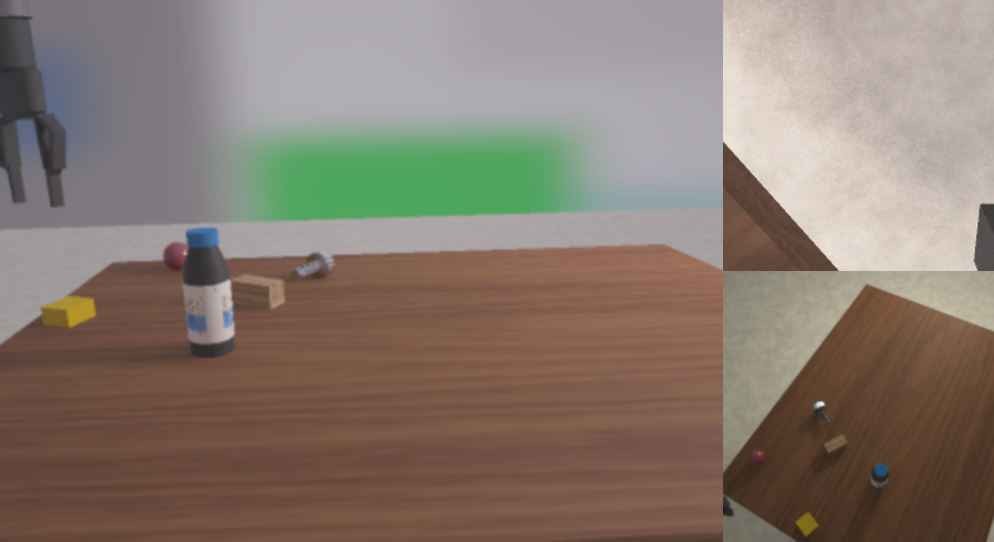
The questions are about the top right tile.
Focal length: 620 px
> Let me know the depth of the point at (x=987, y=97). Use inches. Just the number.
41.0
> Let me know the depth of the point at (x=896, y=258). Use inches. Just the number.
45.5
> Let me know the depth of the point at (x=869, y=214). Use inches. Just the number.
44.1
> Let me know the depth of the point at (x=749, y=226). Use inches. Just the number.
10.4
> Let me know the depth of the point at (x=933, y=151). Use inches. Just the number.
42.4
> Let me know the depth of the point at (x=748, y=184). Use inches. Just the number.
10.8
